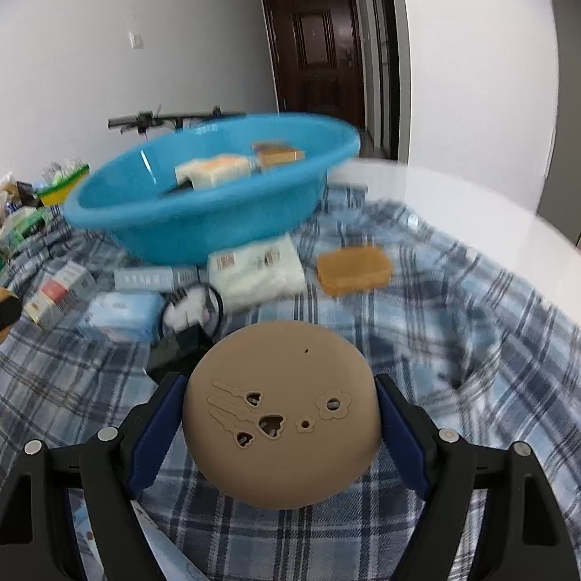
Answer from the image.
Q1. Toward the blue checked shirt seen at 474,347: does the brown soap bar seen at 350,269 go closer to the camera or farther from the camera?
A) farther B) closer
A1. B) closer

Q2. I'm trying to figure out the layout here. Is the white packet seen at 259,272 on the left or the right of the brown soap bar in the photo?
A) right B) left
A2. B) left

Q3. With the wrist camera held in place, toward which side should the blue checked shirt seen at 474,347 be moved to centre it horizontally in the image?
A) right B) left
A3. B) left

